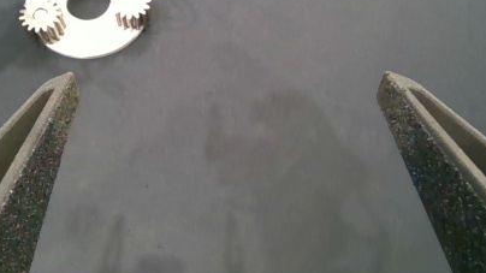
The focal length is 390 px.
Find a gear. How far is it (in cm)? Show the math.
Position in the image: (40, 18)
Edges: (24, 27), (63, 16)
Span in the image = sqrt((63 - 24)**2 + (27 - 16)**2) = 41 px
True span ~ 4.1 cm
Distance from the camera = focal length * true span / span in the image = 390 * 4.1 / 41 = 39.0 cm
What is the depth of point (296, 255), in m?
0.367
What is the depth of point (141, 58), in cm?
42.9
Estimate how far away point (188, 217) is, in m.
0.374
